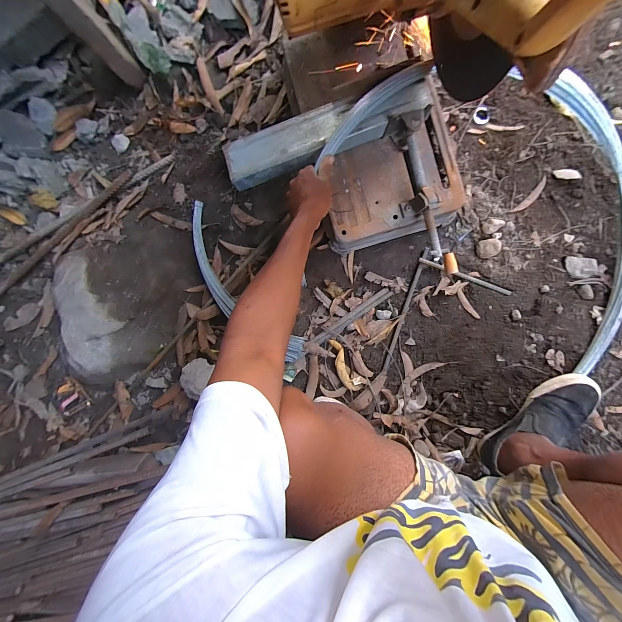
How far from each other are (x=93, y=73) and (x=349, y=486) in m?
1.022

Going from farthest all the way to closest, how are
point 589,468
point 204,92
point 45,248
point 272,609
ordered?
point 45,248, point 204,92, point 589,468, point 272,609

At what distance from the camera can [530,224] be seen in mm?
560

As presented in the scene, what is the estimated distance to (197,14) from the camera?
0.589 meters

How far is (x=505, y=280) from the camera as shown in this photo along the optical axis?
1.891 ft

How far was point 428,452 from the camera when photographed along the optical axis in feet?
1.944

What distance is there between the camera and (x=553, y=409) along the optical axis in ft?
1.686

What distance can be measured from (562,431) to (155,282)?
940 millimetres

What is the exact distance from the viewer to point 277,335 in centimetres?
33.9

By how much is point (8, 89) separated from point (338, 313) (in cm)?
92.9

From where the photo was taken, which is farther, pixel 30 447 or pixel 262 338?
pixel 30 447

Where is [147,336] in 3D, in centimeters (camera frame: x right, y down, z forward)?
(-40.9, 6.5, 65.8)

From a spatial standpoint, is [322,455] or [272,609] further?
[322,455]

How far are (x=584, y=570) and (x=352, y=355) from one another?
433 mm

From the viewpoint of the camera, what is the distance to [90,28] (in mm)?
506

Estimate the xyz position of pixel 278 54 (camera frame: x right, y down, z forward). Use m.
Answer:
(-0.074, -0.582, 0.597)

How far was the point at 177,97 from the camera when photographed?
2.047ft

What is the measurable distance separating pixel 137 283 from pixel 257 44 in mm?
622

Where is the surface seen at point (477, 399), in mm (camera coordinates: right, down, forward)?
(375, 200, 594)

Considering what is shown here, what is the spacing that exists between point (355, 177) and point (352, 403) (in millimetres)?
493

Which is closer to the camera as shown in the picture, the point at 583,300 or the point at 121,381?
the point at 583,300

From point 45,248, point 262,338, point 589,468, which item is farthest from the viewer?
point 45,248

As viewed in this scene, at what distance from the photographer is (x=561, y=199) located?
0.549 metres
